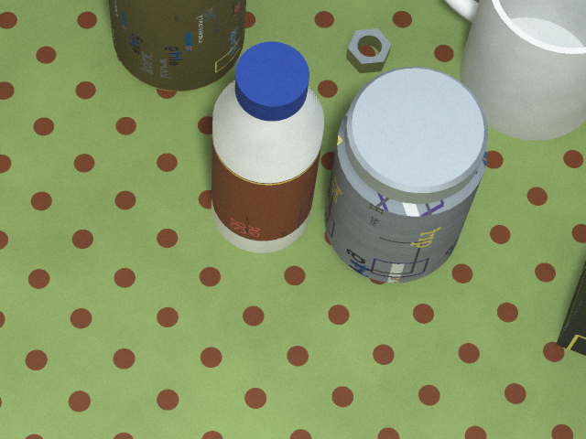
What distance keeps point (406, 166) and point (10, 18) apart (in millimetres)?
247

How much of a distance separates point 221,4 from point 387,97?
9.8cm

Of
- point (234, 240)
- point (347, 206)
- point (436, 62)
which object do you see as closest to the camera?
point (347, 206)

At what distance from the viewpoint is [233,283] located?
74.5cm

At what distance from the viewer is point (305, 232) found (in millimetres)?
757

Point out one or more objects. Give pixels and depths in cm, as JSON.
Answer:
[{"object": "jar", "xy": [405, 173], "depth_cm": 65.7}]

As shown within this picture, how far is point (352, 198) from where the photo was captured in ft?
2.242

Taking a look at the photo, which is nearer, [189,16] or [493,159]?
[189,16]

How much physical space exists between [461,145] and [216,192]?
122mm

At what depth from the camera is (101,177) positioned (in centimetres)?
76.3

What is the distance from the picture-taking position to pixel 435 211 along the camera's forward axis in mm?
672

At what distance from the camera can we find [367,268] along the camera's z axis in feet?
2.409

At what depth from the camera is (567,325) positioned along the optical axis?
0.720 meters

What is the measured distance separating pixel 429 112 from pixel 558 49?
0.077 metres

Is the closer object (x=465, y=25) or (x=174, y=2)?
(x=174, y=2)

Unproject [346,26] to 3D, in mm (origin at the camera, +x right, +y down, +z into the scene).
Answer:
(27, -99, 805)

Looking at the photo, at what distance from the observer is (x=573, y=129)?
786 millimetres

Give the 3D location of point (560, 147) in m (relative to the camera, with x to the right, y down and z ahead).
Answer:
(0.133, -0.036, 0.783)
